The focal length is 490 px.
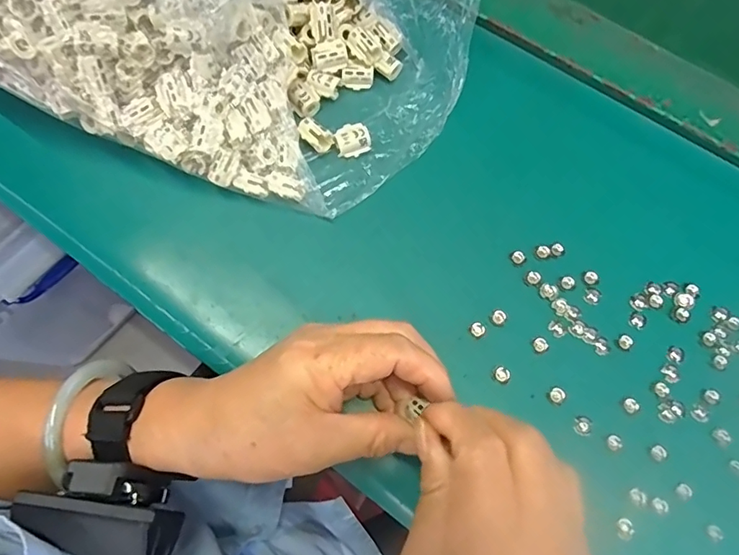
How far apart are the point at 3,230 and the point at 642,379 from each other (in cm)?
78.4

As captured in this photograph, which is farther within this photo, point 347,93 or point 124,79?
point 347,93

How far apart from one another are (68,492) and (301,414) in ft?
0.37

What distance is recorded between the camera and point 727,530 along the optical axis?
0.827ft

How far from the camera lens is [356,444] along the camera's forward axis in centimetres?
22.6

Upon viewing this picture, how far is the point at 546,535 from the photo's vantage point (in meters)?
0.17

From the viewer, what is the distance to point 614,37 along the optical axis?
0.35 m

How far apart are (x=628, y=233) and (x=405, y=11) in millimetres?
201

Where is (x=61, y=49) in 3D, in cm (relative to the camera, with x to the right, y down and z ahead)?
(-16.8, -12.4, 27.0)

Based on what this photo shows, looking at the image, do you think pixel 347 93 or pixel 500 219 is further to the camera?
pixel 347 93

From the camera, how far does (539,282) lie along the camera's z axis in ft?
0.98

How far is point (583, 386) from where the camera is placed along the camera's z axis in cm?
27.9

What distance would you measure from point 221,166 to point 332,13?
0.13 meters

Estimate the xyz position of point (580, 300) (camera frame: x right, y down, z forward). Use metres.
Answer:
(0.126, 0.014, 0.295)

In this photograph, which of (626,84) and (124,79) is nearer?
(124,79)

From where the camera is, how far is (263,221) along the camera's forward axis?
12.71 inches

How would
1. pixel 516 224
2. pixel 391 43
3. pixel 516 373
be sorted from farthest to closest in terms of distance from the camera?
pixel 391 43
pixel 516 224
pixel 516 373

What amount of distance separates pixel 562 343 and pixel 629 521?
95 mm

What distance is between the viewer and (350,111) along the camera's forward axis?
0.34m

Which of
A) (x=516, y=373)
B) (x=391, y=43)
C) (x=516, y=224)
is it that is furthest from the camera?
(x=391, y=43)

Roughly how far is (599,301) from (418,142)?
14.9cm

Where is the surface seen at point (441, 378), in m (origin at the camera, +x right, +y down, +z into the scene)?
(0.033, 0.046, 0.227)

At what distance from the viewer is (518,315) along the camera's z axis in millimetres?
293
